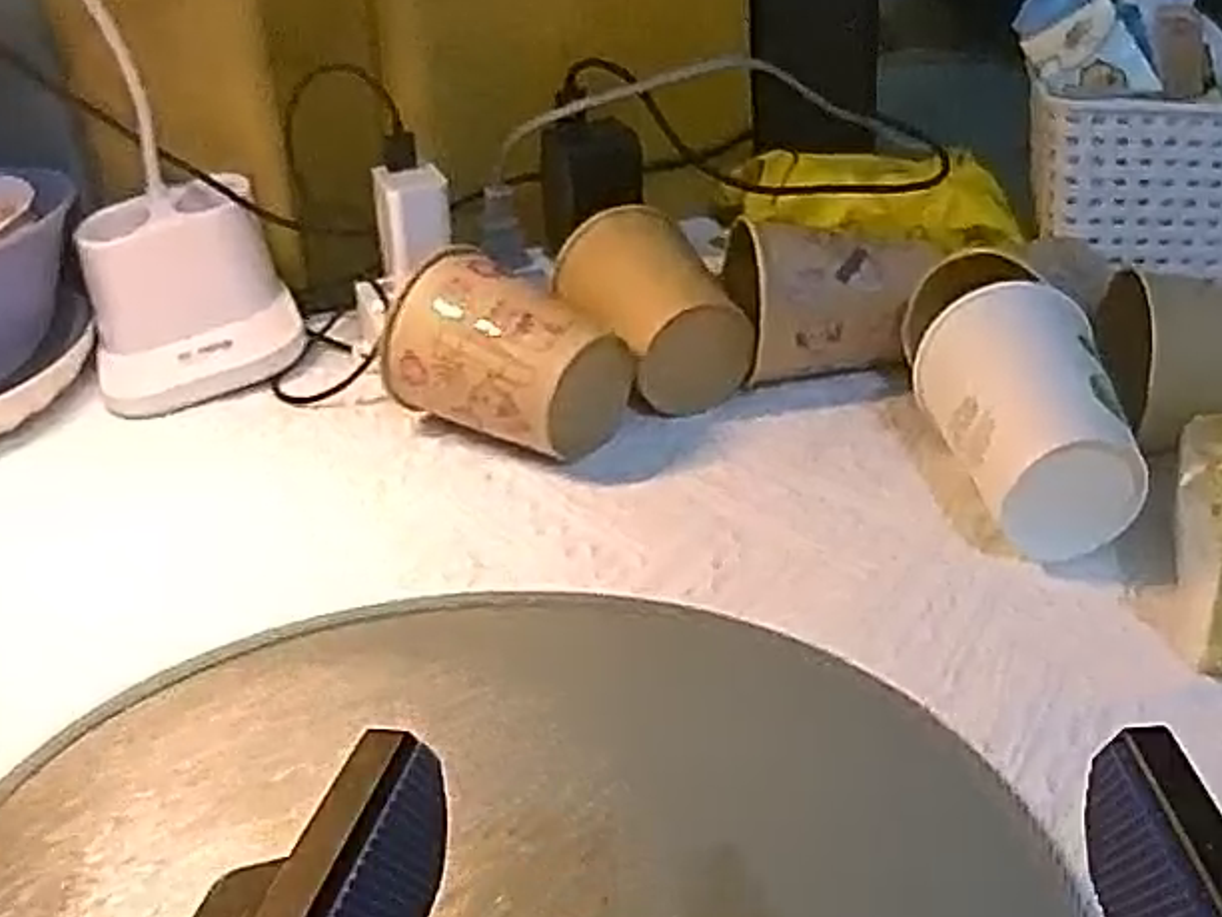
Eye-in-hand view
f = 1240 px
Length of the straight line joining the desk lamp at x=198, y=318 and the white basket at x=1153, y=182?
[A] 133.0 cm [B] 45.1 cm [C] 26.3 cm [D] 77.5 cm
B
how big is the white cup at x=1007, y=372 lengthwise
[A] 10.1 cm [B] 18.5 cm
A
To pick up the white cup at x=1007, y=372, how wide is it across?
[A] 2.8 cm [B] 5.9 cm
B
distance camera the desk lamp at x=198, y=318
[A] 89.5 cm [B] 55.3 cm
B
